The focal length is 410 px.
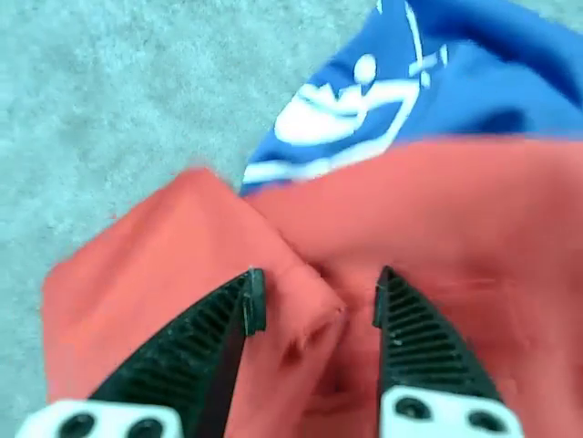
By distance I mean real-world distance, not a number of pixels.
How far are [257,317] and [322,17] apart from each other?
0.474 feet

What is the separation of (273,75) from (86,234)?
0.109m

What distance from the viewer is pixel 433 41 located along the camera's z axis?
181mm

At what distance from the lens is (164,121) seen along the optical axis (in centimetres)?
18.5

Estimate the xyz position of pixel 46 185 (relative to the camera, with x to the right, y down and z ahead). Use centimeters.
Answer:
(-10.1, -1.2, 18.0)

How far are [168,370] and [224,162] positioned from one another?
0.375 ft

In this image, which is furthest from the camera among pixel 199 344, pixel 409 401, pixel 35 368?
pixel 35 368

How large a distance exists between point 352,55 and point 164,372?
0.155 meters

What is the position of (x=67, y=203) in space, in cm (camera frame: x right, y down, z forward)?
(-9.2, -0.4, 18.0)

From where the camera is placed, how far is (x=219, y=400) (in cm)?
9.3

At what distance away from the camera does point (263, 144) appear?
0.181 meters

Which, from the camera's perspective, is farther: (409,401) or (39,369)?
(39,369)

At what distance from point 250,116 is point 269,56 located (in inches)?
1.23

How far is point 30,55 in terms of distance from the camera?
0.183 meters

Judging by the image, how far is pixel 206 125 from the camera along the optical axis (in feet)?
0.623

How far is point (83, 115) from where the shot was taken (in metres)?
0.183

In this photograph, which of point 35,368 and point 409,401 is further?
point 35,368

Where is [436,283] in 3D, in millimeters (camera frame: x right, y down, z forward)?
(52, 23, 139)

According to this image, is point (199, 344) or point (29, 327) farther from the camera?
point (29, 327)

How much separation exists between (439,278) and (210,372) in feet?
0.280

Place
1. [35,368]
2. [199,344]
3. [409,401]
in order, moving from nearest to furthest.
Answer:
[409,401]
[199,344]
[35,368]

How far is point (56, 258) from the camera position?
178 millimetres

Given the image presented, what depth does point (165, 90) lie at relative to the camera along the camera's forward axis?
187mm
